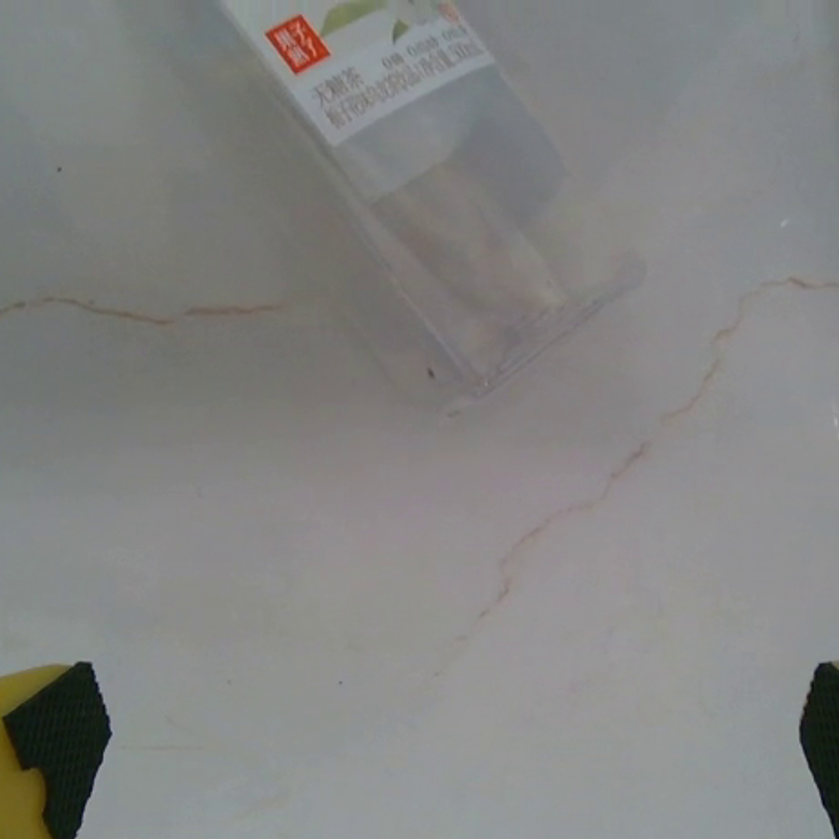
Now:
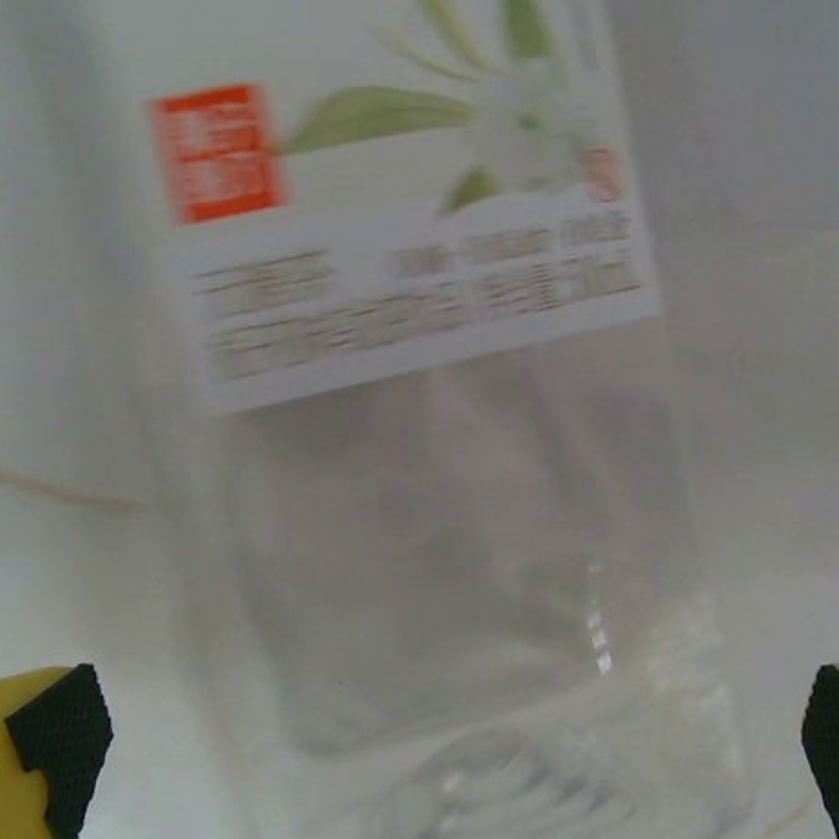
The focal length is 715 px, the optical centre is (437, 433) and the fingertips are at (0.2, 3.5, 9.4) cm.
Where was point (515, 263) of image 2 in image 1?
[430, 52]
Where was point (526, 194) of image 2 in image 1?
[421, 26]
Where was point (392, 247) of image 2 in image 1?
[379, 59]
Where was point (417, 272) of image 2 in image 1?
[394, 64]
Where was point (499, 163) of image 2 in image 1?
[406, 18]
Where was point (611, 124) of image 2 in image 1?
out of view
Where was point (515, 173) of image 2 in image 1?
[413, 20]
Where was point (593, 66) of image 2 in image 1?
out of view
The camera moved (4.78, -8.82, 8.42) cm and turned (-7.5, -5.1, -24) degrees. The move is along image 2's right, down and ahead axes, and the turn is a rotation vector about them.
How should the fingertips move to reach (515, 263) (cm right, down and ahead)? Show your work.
Same point in image 1: (430, 52)
Lens distortion: small
Without the rotation = (430, 52) rotated by (7.5, 5.1, 24) degrees = (686, -34)
Parallax in y = -34 - 263 = -297 px
Pixels from centre = -34 - 433 = -467 px
Depth = (focal length · move down - pixels from centre · move ahead) / parallax = (715 · (-8.82) - (-467) · 8.42) / (-297) = (-6306.3 - (-3932.14)) / (-297) = -2374.16 / (-297) = 8.0 cm
Right of the camera = (x - centre x) · depth / focal length = (515 - 437) · 8.0 / 715 = 0.9 cm
Down from the camera = (y - centre y) · depth / focal length = (263 - 433) · 8.0 / 715 = -1.9 cm
From the fingertips = (right, down, depth) - fingertips = (0.9, -1.9, 8.0) - (0.2, 3.5, 9.4) = (0.7, -5.4, -1.4) cm
Between the fingers? no
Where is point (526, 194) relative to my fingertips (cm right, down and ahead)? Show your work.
Same point in image 1: (421, 26)
Lens distortion: small
Without the rotation = (421, 26) rotated by (7.5, 5.1, 24) degrees = (689, -66)
Parallax in y = -66 - 194 = -260 px
Pixels from centre = -66 - 433 = -499 px
Depth = (focal length · move down - pixels from centre · move ahead) / parallax = (715 · (-8.82) - (-499) · 8.42) / (-260) = (-6306.3 - (-4201.58)) / (-260) = -2104.72 / (-260) = 8.1 cm
Right of the camera = (x - centre x) · depth / focal length = (526 - 437) · 8.1 / 715 = 1.0 cm
Down from the camera = (y - centre y) · depth / focal length = (194 - 433) · 8.1 / 715 = -2.7 cm
From the fingertips = (right, down, depth) - fingertips = (1.0, -2.7, 8.1) - (0.2, 3.5, 9.4) = (0.8, -6.2, -1.3) cm
Between the fingers? no
